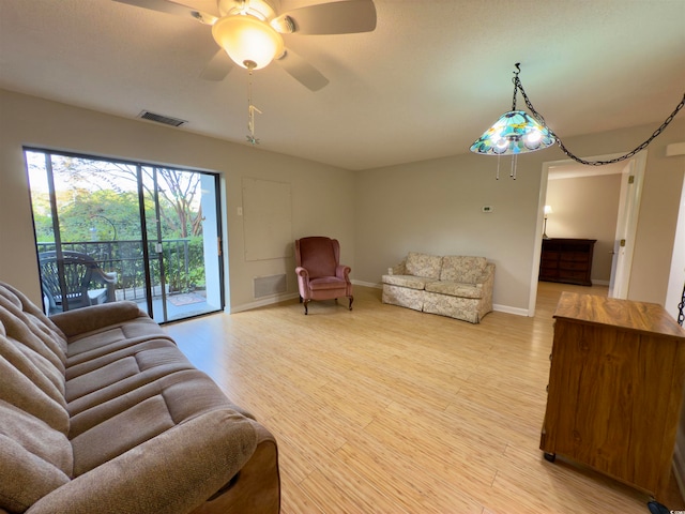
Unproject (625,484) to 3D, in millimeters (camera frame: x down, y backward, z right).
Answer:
(1134, -1365, 1412)

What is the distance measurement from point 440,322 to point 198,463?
329cm

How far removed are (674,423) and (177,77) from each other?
139 inches

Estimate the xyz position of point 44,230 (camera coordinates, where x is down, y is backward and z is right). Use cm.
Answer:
(-26, -267, -291)

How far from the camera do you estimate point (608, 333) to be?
1.27 meters

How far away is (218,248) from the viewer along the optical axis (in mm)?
3908

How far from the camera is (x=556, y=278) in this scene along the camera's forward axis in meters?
6.10

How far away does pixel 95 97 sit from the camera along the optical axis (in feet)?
7.98

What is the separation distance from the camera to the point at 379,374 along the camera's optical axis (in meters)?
2.36

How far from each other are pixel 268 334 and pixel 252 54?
269cm

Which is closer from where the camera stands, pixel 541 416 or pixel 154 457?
pixel 154 457

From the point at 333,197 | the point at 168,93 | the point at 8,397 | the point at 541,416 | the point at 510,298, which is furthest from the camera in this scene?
the point at 333,197

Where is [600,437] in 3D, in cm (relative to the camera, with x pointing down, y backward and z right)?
(88, -133, 126)

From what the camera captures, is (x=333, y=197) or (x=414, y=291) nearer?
(x=414, y=291)

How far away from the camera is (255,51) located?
4.29ft

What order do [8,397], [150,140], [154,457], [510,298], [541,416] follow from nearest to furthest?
[154,457]
[8,397]
[541,416]
[150,140]
[510,298]

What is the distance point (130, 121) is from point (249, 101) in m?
1.54

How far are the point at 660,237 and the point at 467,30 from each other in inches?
127

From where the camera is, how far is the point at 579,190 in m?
6.04

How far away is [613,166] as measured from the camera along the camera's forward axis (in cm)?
491

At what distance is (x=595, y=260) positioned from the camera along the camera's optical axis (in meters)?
5.88

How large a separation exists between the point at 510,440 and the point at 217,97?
11.1 feet

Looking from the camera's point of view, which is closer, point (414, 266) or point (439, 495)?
point (439, 495)
